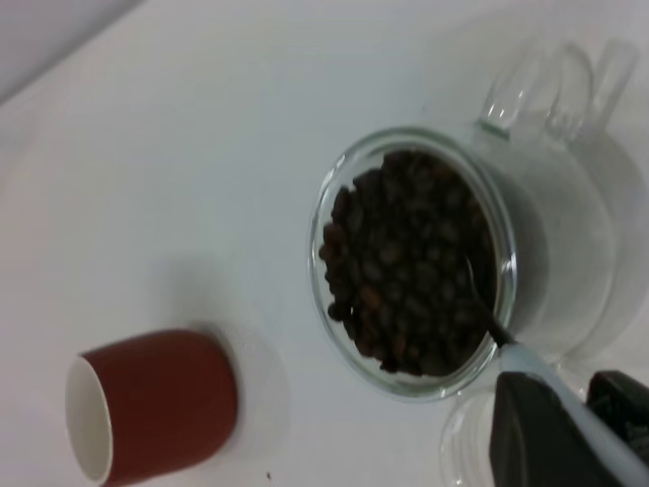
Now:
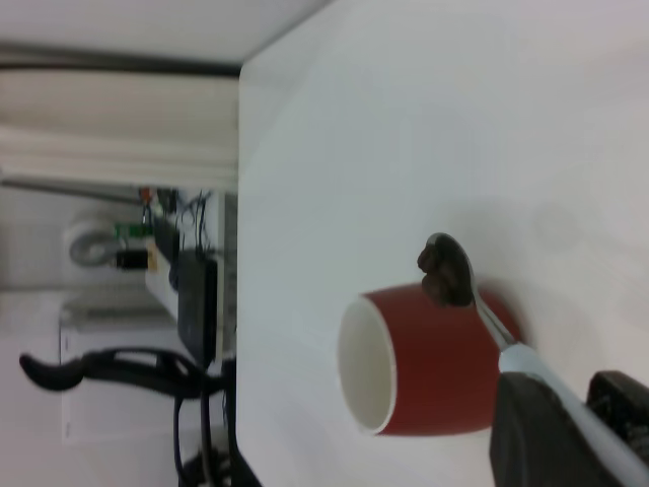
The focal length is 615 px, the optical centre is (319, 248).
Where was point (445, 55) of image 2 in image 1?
[151, 131]
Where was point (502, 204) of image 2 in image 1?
[206, 257]
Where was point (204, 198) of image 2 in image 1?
out of view
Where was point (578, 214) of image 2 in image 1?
[257, 260]
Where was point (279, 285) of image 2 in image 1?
[27, 357]
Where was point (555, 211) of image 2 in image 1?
[242, 259]
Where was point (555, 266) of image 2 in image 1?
[247, 304]
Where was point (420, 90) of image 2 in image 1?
[135, 161]
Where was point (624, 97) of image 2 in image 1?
[274, 168]
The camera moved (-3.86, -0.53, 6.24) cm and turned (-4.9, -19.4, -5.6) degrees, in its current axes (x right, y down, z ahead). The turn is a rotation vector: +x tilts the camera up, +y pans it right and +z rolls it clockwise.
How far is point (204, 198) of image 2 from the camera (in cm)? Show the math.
Same point in image 1: out of view, so can't triangulate
Depth by eye ~ 145.4 cm
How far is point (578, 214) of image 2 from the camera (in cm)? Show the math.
Same point in image 1: (257, 260)
Lens distortion: small
Corrected for the turn = (257, 260) rotated by (4.9, 19.4, 5.6) degrees = (470, 211)
Parallax in x = 470 - 578 = -108 px
Pixels from centre = 470 - 319 = 151 px
Depth = (focal length * move right - pixels from centre * move ahead) / parallax = (615 * (-3.86) - 151 * 6.24) / (-108) = (-2373.9 - 942.24) / (-108) = -3316.14 / (-108) = 30.7 cm
